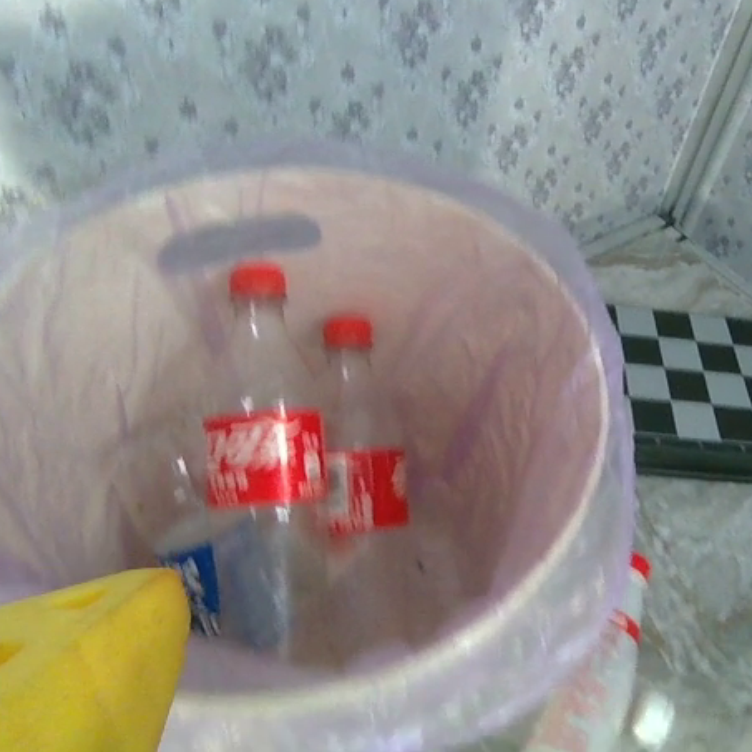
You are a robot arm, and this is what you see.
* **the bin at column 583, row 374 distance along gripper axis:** 18.3 centimetres
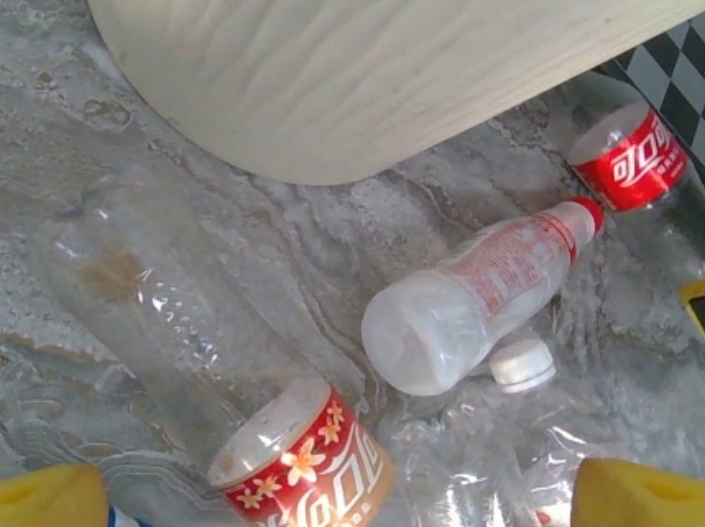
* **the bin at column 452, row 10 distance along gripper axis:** 12.8 centimetres
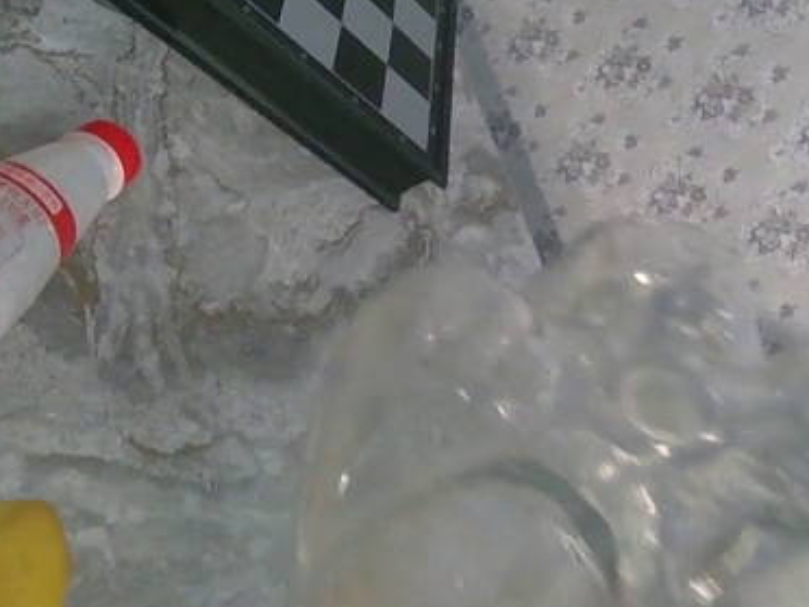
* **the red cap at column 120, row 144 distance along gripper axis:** 25.7 centimetres
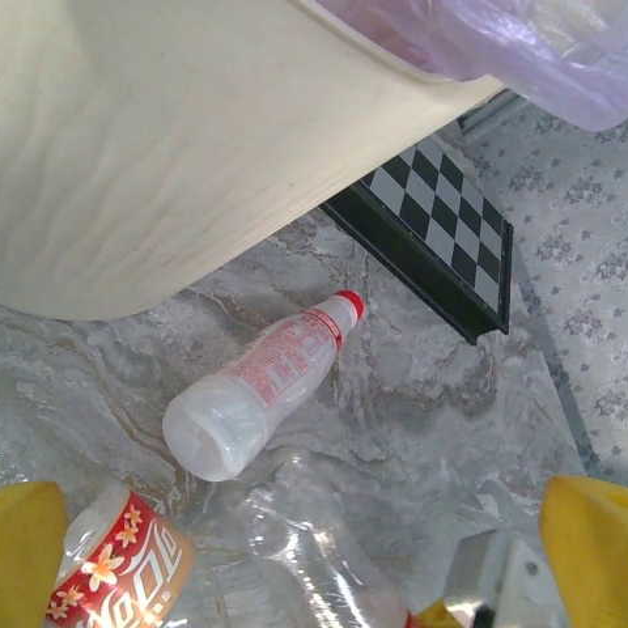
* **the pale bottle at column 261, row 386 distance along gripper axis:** 18.0 centimetres
